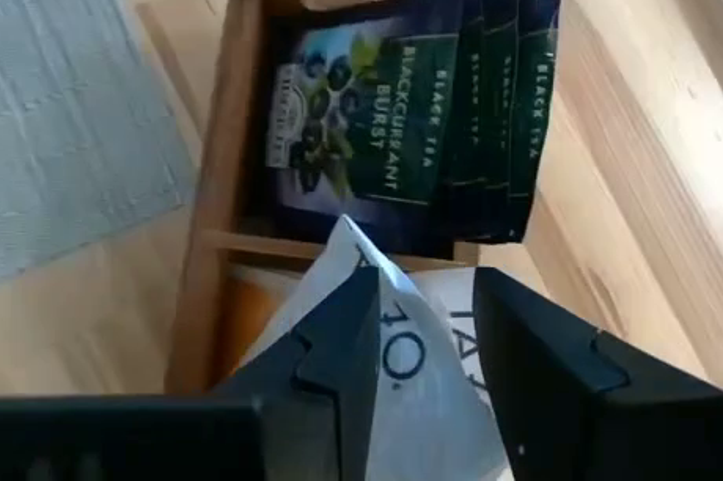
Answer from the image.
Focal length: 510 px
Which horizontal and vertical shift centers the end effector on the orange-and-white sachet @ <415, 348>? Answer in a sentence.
Adjust 0.2 in left and 0.5 in down.
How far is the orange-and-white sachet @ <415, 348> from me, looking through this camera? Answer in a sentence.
It's roughly 4.3 in from the lens.
